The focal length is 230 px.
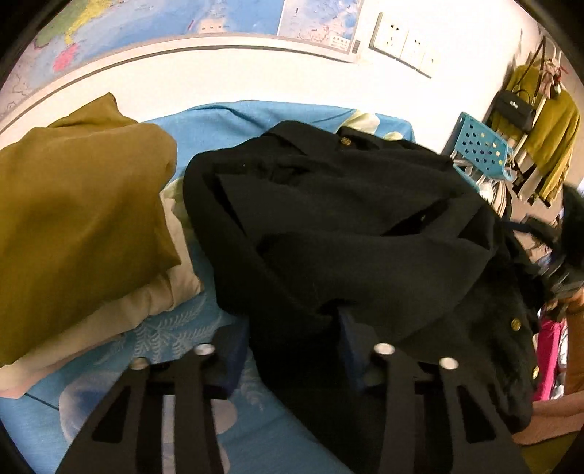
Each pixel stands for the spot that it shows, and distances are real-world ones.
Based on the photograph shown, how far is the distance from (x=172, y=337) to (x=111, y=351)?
0.052m

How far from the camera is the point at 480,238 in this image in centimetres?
19.4

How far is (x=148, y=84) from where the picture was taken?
181 millimetres

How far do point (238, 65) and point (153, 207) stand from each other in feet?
0.853

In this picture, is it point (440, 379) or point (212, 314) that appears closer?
point (440, 379)

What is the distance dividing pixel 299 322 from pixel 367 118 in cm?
42.8

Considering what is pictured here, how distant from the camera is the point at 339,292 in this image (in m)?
0.121

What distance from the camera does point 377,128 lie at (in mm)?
412

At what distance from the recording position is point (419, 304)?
5.07 inches

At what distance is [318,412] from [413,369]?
0.077 meters

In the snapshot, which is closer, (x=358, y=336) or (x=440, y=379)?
(x=440, y=379)

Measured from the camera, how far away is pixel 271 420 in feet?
0.355

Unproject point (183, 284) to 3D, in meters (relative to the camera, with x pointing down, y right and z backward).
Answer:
(0.023, -0.075, -0.139)

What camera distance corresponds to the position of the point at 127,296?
0.111 metres

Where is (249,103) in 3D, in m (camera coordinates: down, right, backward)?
(-0.215, -0.062, -0.271)

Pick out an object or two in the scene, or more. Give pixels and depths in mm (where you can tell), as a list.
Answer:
- blue perforated basket (481,145)
- map (182,22)
- blue floral sheet (204,321): 137 mm

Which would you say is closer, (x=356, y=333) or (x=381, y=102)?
(x=356, y=333)

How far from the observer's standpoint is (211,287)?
15.3 cm
